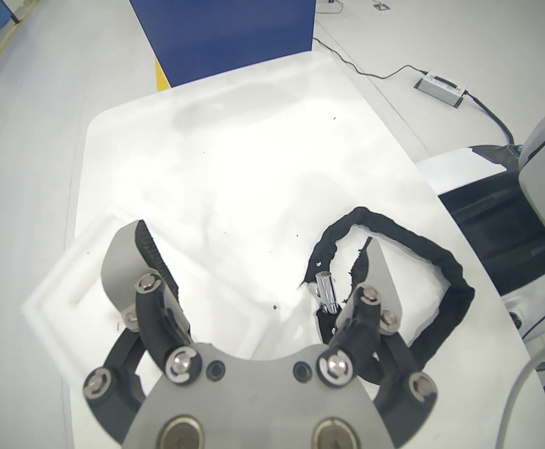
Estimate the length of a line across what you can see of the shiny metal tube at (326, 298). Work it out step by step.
Physical span ≈ 4.9 cm
Edges: (320, 272), (330, 313)
Span in pixels = √((330 - 320)² + (313 - 272)²) = 42 px
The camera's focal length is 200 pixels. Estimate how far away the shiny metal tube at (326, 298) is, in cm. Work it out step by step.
Distance from the camera = focal length × physical span / span in pixels = 200 × 4.9 / 42 = 23.3 cm
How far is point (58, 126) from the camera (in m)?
1.384
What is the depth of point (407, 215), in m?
0.299
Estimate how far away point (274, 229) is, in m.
0.314
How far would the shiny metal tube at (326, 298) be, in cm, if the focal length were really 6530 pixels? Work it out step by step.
Distance from the camera = focal length × physical span / span in pixels = 6530 × 4.9 / 42 = 761.8 cm
